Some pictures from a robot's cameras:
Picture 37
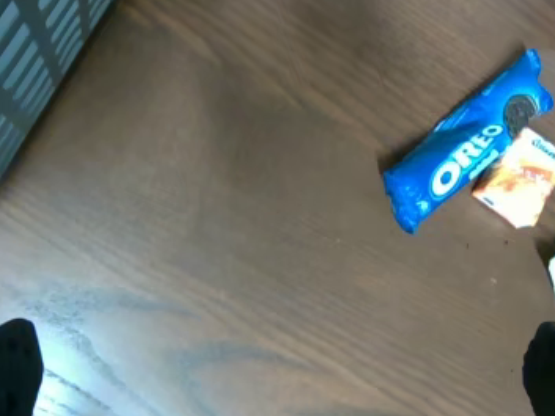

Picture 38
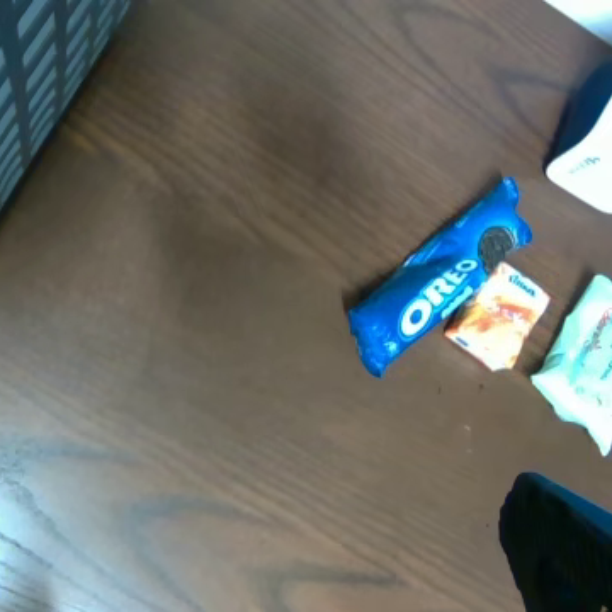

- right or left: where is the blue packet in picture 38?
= right
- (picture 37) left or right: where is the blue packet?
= right
